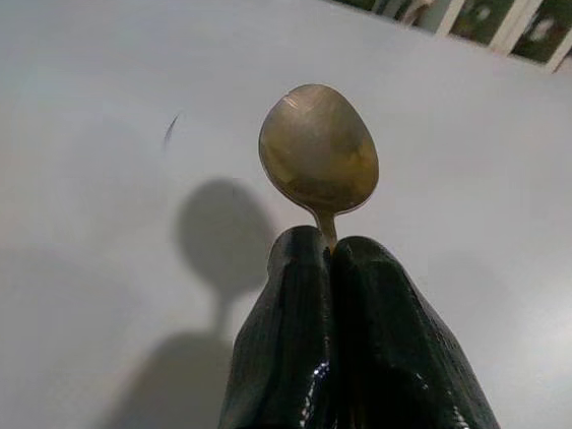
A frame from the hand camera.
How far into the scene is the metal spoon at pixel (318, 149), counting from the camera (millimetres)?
About 131 millimetres
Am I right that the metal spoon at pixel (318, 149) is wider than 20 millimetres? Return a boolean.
True
